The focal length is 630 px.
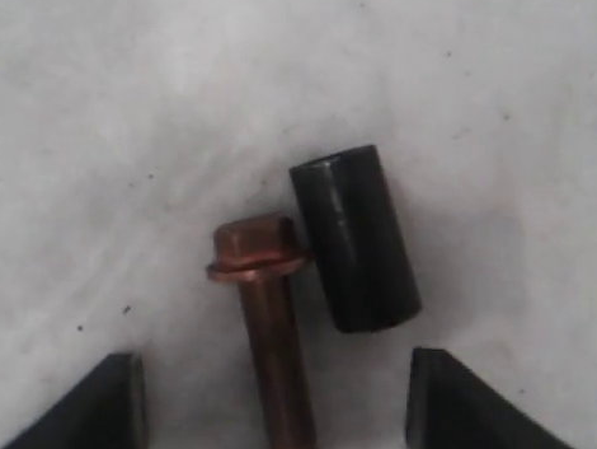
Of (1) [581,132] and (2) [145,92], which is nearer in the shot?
(2) [145,92]

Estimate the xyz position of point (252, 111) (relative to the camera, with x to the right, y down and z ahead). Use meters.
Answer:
(-0.009, -0.023, 0.128)

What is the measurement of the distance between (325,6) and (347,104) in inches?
0.81

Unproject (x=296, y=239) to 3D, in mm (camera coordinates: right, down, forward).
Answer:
(0, 3, 123)

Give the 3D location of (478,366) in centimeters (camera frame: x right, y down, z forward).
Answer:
(4.0, 3.2, 14.3)

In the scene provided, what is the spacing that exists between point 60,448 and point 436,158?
0.310 feet

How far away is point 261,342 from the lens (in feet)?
0.393

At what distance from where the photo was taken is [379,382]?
137mm

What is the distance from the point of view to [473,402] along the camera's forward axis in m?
0.094

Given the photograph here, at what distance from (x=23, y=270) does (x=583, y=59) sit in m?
0.130

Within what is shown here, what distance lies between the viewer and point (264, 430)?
0.427 ft

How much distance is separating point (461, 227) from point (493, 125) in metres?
0.024

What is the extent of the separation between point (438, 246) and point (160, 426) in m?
0.070

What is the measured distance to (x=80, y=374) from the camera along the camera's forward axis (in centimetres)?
12.0

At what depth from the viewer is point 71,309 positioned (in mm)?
119

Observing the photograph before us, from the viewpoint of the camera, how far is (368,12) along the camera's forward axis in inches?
5.27

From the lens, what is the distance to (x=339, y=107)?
0.435 ft

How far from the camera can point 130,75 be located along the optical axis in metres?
0.121

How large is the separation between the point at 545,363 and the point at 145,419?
0.296 feet

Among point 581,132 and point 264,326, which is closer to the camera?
point 264,326

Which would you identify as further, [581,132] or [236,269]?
[581,132]
